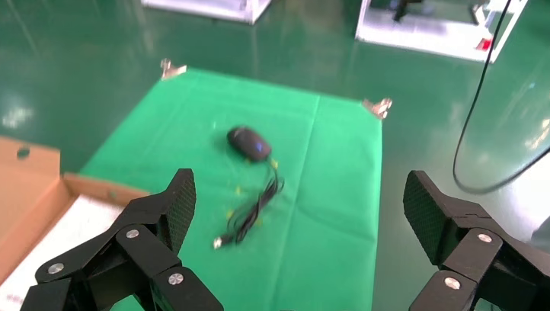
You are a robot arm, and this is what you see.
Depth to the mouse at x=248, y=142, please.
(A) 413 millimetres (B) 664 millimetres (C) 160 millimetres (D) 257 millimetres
B

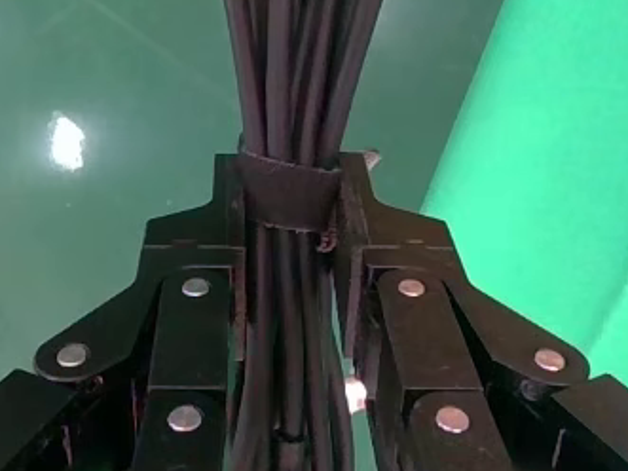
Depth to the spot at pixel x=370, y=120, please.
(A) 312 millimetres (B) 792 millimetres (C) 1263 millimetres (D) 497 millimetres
D

